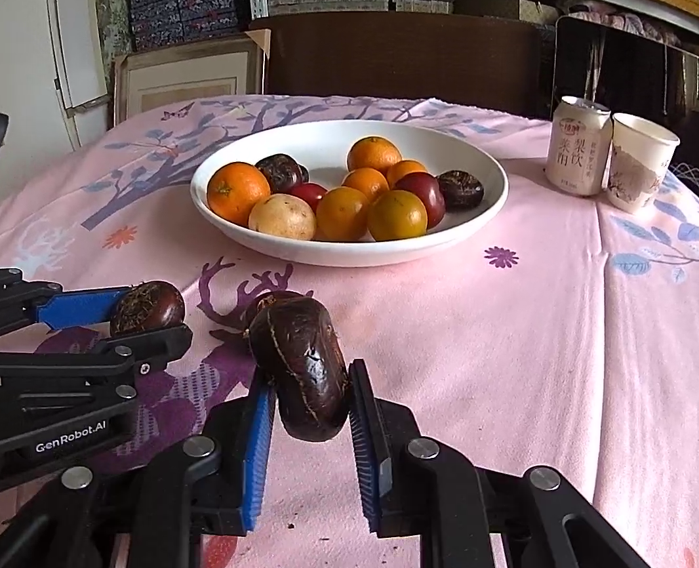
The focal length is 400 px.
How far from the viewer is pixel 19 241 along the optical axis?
28.9 cm

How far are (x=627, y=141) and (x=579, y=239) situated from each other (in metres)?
0.12

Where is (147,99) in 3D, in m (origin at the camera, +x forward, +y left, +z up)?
(1.210, 0.716, 0.664)

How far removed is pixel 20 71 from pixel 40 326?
1302 mm

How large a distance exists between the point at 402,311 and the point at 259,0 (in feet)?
4.15

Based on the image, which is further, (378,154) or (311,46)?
(311,46)

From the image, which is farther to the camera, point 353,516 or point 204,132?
point 204,132

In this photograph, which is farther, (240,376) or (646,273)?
(646,273)

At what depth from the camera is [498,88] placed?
995 millimetres

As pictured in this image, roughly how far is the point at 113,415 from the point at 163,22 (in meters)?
1.62

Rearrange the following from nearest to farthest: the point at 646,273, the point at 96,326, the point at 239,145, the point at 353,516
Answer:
1. the point at 353,516
2. the point at 96,326
3. the point at 646,273
4. the point at 239,145

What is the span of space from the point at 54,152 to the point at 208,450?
1.53 metres

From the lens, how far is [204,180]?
1.002 ft

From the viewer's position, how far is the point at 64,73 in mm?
1027

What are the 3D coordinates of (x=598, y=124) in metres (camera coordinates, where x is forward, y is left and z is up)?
(0.305, -0.237, 0.144)

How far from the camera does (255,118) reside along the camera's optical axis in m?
0.53

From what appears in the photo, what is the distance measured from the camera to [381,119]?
0.50 m

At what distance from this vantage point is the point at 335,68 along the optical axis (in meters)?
1.09

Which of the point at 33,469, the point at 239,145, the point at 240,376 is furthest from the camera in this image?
the point at 239,145

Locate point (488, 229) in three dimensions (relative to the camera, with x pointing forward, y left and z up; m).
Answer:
(0.303, -0.110, 0.042)

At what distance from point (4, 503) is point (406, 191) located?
11.31 inches

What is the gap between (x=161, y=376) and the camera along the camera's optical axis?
19.3cm

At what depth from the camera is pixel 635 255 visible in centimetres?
26.6
